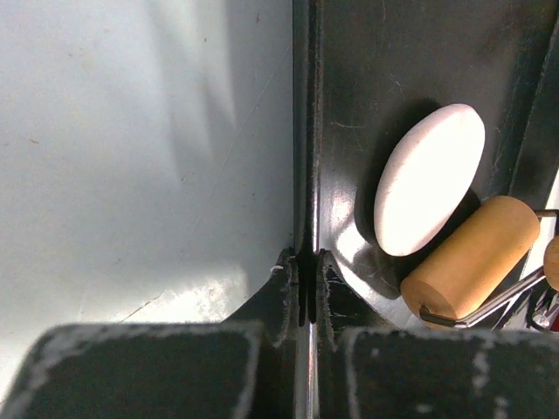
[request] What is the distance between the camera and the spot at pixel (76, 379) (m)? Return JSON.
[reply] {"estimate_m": 0.034}
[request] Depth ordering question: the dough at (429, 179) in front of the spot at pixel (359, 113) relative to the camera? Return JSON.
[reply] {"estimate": false}
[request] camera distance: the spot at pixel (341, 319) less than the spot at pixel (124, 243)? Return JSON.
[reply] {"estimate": true}
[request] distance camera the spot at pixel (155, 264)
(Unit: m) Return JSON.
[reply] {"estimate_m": 0.118}
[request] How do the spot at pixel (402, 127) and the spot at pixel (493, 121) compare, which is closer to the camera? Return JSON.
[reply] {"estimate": "spot at pixel (402, 127)"}
